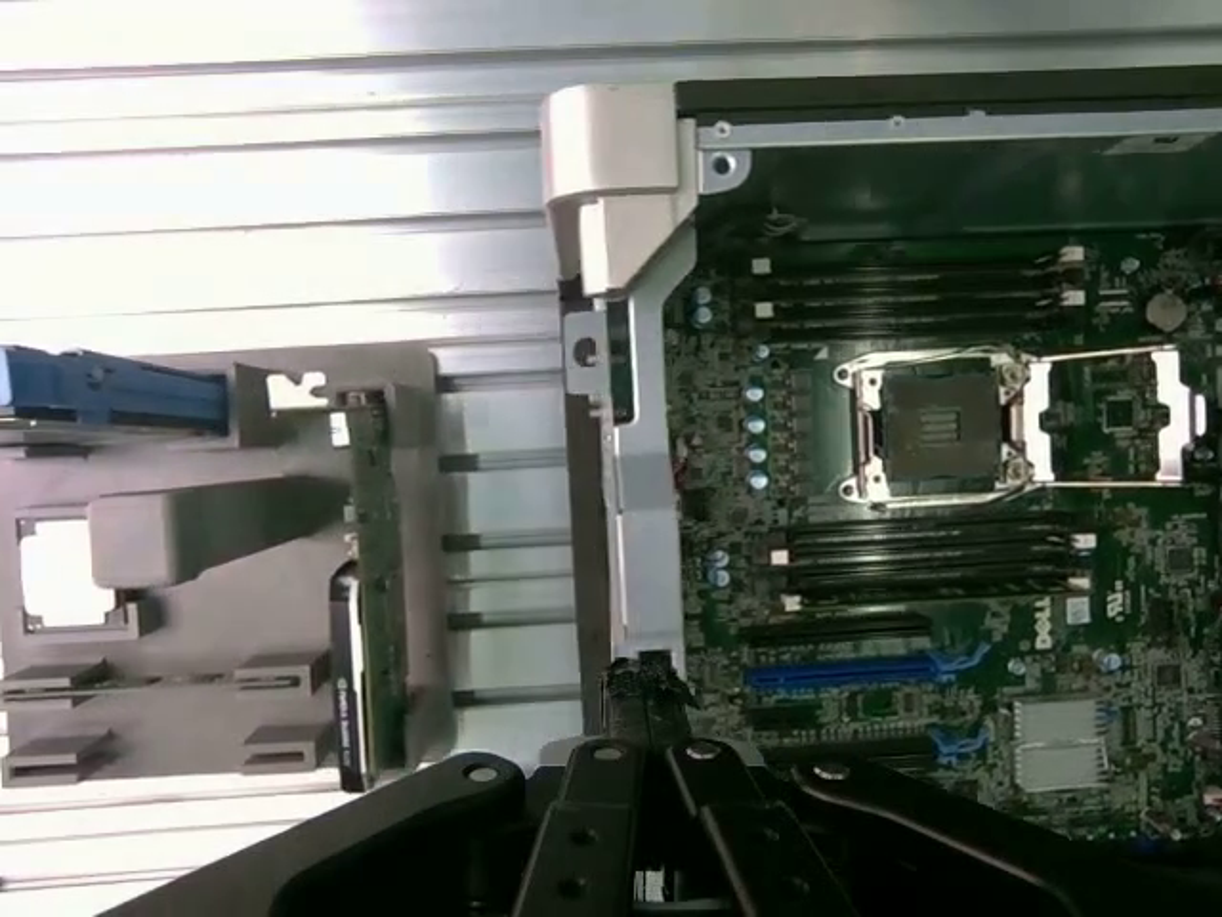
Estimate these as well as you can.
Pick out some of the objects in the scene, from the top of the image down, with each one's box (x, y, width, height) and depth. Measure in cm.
- open computer chassis: [544, 69, 678, 775], 36.0 cm
- green computer motherboard: [664, 227, 558, 614], 36.3 cm
- blue plastic part: [0, 346, 229, 90], 23.4 cm
- silver CPU chip: [19, 518, 99, 112], 35.0 cm
- blue plastic part: [745, 644, 244, 49], 36.3 cm
- blue plastic part: [930, 726, 59, 38], 35.8 cm

